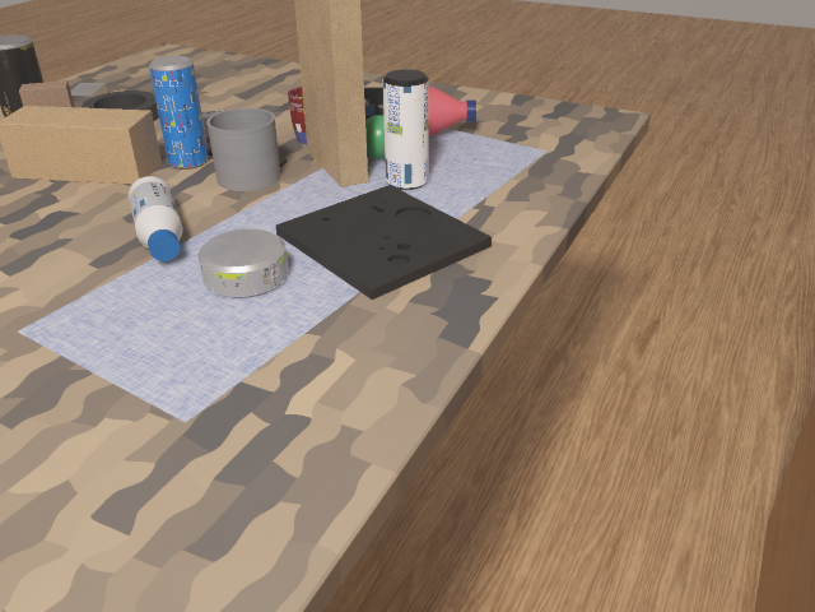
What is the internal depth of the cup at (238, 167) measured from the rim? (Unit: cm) 7.1
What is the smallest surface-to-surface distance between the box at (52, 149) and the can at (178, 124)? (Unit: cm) 0.9
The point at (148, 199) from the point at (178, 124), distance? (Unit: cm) 18.4
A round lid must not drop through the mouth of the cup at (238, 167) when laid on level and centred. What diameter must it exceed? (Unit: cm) 7.5
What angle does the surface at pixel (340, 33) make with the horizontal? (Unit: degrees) 90
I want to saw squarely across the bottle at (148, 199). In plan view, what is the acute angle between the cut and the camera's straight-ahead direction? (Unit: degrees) 68
